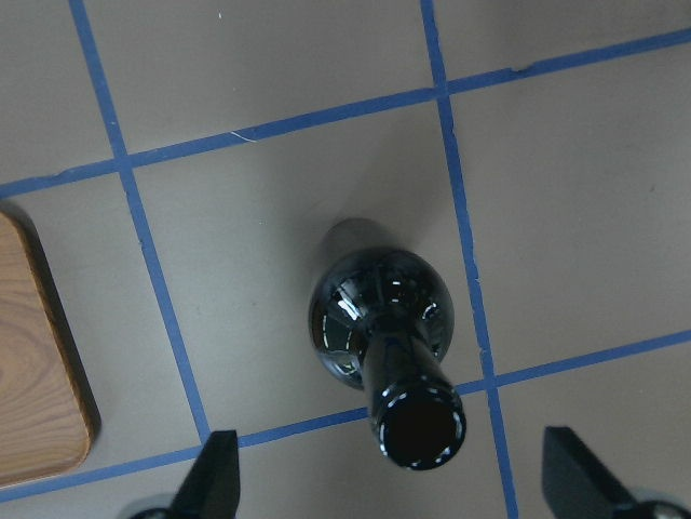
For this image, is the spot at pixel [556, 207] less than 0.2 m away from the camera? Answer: no
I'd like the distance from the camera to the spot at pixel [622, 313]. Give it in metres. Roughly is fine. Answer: 0.41 m
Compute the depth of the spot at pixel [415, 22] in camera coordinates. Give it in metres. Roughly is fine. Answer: 0.36 m
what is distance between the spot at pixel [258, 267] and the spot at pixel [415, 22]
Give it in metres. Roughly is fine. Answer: 0.21 m
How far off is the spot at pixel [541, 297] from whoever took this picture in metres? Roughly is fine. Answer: 0.40 m
